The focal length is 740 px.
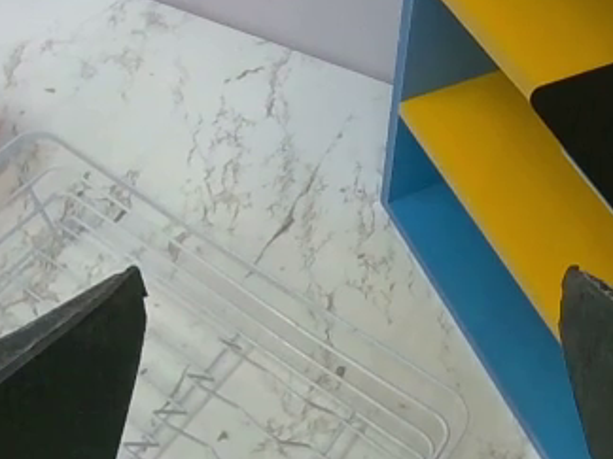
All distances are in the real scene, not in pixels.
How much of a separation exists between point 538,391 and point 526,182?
0.555 ft

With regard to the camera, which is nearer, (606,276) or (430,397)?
(606,276)

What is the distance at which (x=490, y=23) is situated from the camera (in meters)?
0.420

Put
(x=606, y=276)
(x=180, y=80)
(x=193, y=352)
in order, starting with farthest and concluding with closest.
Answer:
(x=180, y=80) → (x=193, y=352) → (x=606, y=276)

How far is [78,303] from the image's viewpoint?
0.129 meters

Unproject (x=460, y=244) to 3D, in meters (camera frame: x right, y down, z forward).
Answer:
(0.137, 0.013, 0.648)

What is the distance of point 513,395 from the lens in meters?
0.570

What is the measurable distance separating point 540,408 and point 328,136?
32.9 cm

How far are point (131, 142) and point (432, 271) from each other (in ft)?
1.052

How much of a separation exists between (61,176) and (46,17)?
23.9 centimetres

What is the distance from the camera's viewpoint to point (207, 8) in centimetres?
83.3

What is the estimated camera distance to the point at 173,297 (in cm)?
63.7

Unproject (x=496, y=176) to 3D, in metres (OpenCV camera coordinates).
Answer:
(0.137, -0.038, 0.523)

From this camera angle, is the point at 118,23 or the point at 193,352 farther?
the point at 118,23

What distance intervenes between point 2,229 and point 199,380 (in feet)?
0.780

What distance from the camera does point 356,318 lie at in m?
0.621

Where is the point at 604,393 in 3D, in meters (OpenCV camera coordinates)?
(0.050, 0.028, 0.123)

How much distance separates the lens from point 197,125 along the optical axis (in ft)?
2.451

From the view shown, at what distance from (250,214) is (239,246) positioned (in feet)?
0.119

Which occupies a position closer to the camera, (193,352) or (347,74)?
(193,352)

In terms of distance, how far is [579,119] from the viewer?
0.369 metres

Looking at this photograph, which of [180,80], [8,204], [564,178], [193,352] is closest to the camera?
[564,178]

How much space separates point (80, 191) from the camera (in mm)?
702
